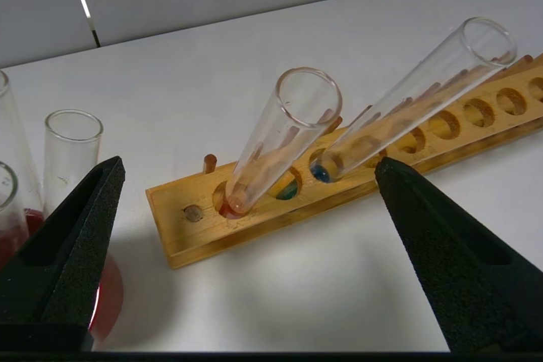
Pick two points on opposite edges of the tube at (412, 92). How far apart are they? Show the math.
Actual size ~ 10.3 cm
Edge pixels: (323, 153), (506, 30)
Apparent size = sqrt((506 - 323)**2 + (153 - 30)**2) = 220 px
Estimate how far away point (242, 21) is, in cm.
33.7
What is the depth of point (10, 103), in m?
0.279
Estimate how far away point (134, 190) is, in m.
0.262
